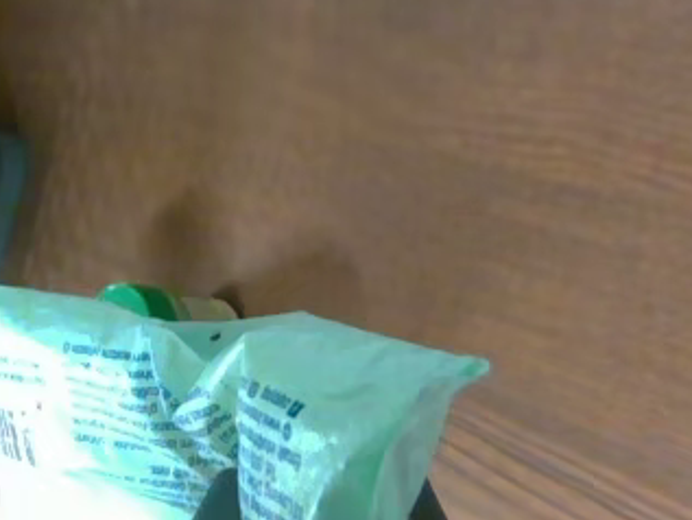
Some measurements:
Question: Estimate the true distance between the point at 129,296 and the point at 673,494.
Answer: 11.9 inches

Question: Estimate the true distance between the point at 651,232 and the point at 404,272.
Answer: 5.2 inches

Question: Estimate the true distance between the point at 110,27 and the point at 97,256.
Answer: 8.4 inches

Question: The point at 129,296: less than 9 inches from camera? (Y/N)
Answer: N

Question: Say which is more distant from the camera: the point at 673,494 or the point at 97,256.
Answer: The point at 97,256

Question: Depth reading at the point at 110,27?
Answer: 24.7 inches

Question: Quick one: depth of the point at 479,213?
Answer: 15.4 inches

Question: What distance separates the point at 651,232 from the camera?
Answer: 13.4 inches

